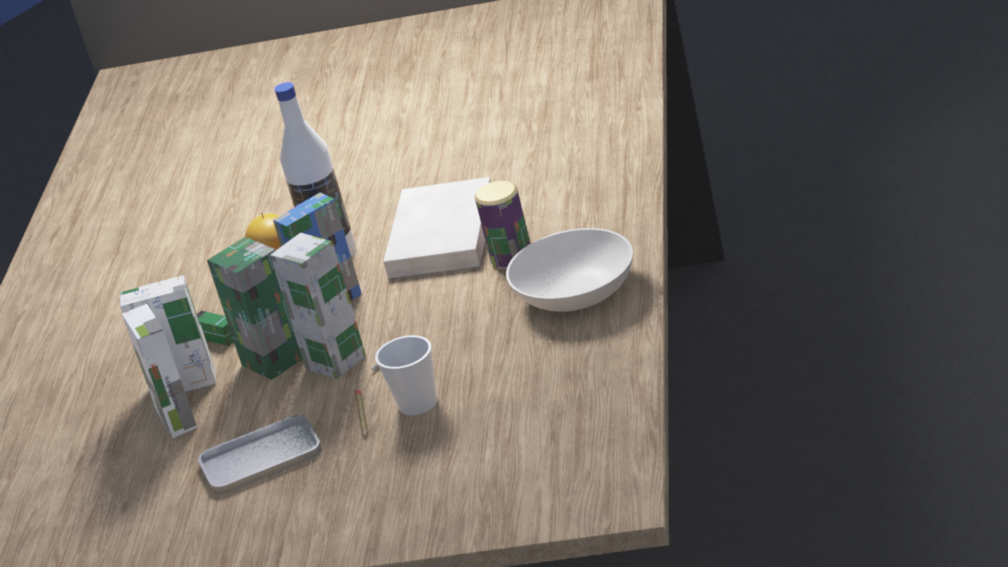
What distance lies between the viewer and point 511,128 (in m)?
3.832

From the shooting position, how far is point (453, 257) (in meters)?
3.463

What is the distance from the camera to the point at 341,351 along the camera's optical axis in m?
3.278

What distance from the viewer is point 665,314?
3.254 meters

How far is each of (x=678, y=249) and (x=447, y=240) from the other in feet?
3.770

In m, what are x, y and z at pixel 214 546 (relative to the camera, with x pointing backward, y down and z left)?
(-3.002, 0.346, 0.382)

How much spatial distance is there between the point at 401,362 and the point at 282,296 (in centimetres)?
22.7

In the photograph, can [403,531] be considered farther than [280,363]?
No

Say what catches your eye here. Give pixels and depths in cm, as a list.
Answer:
- box (159, 370): 319.1 cm
- bowl (570, 268): 338.7 cm

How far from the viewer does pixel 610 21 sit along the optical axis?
4104mm

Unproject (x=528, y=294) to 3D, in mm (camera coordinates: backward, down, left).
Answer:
(-3336, 16, -35)

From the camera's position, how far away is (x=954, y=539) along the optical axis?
3.686m

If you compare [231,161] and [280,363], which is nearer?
[280,363]

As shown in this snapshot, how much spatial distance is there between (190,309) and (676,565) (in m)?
0.992

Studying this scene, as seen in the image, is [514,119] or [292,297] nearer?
[292,297]

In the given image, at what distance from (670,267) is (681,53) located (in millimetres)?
478

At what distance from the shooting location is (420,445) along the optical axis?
121.93 inches

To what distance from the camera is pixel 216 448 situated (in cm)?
317.7
